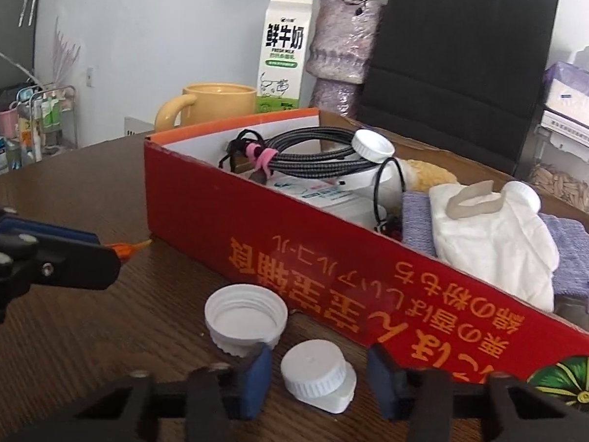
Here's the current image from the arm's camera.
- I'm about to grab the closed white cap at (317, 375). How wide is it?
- 3.6 centimeters
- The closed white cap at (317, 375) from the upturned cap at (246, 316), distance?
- 4.9 centimeters
